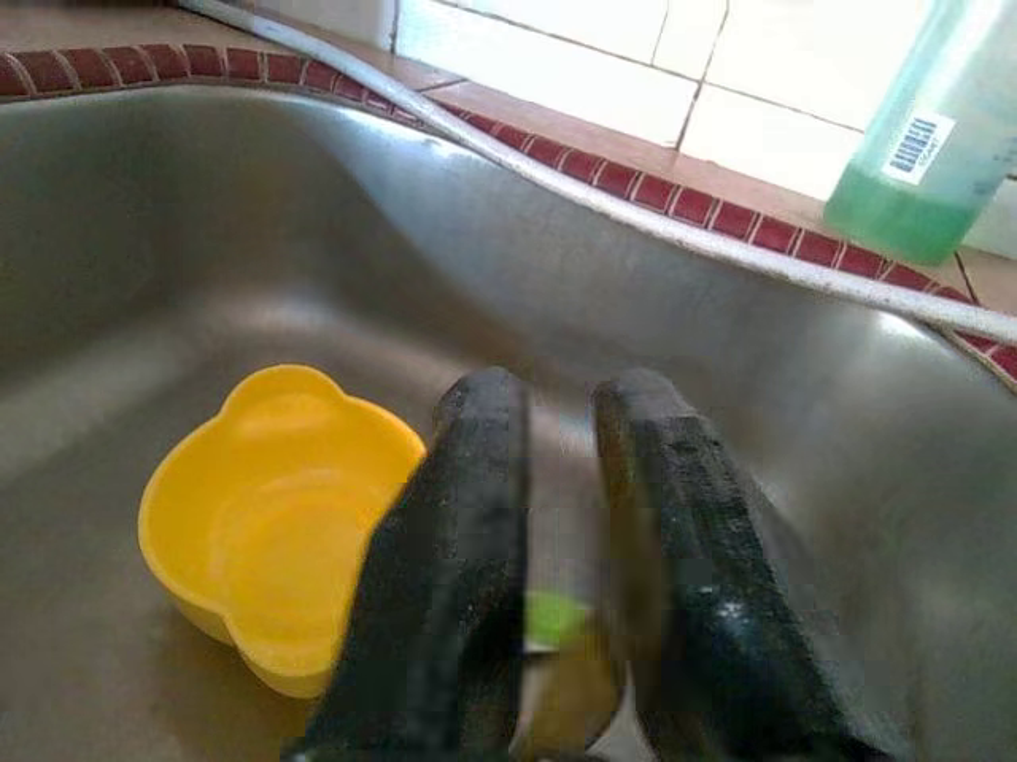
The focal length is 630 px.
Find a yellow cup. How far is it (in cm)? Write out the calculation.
Location: (259, 515)
Edge pixels: (214, 637), (325, 375)
Span in the image = sqrt((325 - 214)**2 + (637 - 375)**2) = 285 px
Actual span ~ 12.0 cm
Depth = focal length * actual span / span in the image = 630 * 12.0 / 285 = 26.5 cm
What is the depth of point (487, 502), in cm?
6.4
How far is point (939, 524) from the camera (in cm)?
23.0
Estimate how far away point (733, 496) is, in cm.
6.5
